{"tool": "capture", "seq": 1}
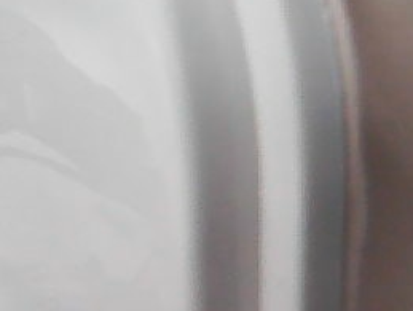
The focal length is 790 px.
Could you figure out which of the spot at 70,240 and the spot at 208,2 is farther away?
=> The spot at 70,240
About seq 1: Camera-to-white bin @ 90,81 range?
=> Roughly 10.3 centimeters
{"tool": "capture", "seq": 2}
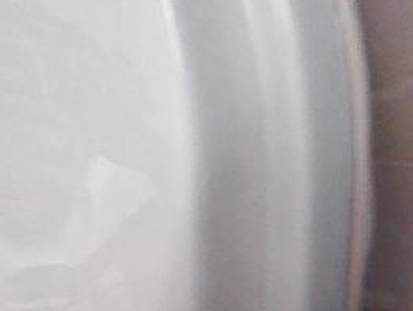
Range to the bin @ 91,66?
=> Roughly 9.4 centimeters
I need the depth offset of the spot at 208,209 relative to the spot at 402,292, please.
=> Roughly -2.3 centimeters
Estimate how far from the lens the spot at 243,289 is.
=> Roughly 8.8 centimeters
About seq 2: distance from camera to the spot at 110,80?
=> Roughly 9.1 centimeters
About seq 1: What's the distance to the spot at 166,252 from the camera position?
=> Roughly 9.7 centimeters
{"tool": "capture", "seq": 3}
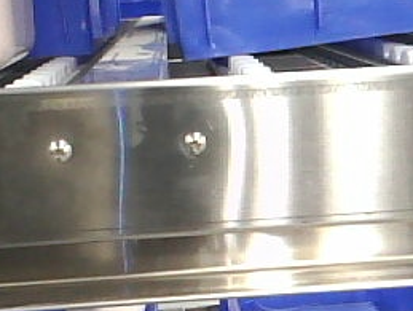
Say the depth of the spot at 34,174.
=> Roughly 33.5 centimeters
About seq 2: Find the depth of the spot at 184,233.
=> Roughly 8.6 centimeters
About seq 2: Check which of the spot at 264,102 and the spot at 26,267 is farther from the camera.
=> The spot at 26,267
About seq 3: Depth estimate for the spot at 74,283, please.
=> Roughly 35.0 centimeters
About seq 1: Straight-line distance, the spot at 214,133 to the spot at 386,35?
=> Roughly 2.7 centimeters
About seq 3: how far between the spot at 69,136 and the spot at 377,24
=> Roughly 42.6 centimeters
